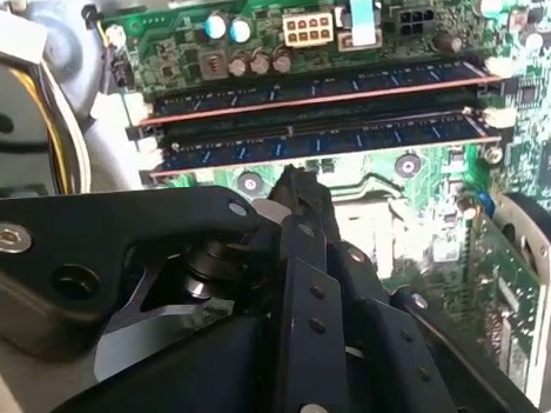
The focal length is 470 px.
(1) For the spot at pixel (68, 88) and the spot at pixel (373, 388), whose distance to the camera is larger?
Solution: spot at pixel (68, 88)
(2) please estimate depth for the spot at pixel (421, 59)
Report lengths in cm. Number only.
Solution: 19.2
(3) Depth estimate for the spot at pixel (68, 237), please. Report lengths in cm. Number only.
Solution: 7.6
(4) Along the viewing direction, how far away is the spot at pixel (517, 45)? Report lengths in cm. Number only.
Solution: 18.9
